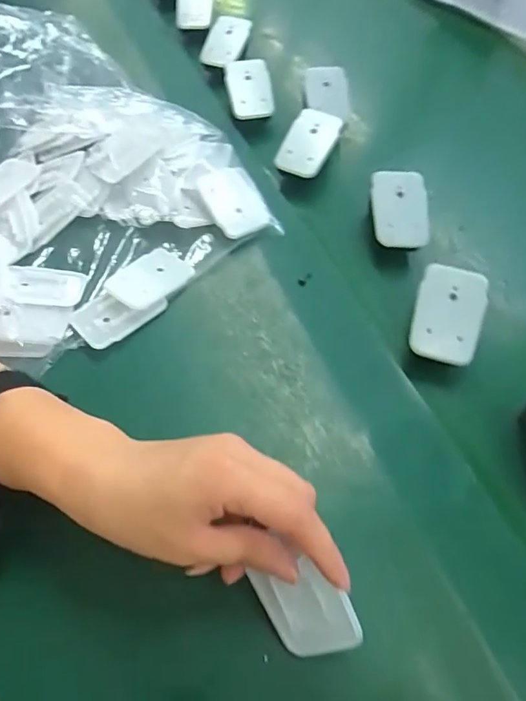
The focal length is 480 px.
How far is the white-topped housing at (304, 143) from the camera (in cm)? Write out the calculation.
Endpoints: (326, 113), (292, 175)
Actual size ≈ 6.6 cm
Apparent size = √((326 − 292)² + (175 − 113)²) = 71 px
Depth = focal length × actual size / apparent size = 480 × 6.6 / 71 = 44.6 cm
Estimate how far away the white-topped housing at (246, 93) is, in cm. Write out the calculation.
Endpoints: (249, 59), (249, 120)
Actual size ≈ 6.4 cm
Apparent size = 120 − 59 = 61 px
Depth = focal length × actual size / apparent size = 480 × 6.4 / 61 = 50.4 cm
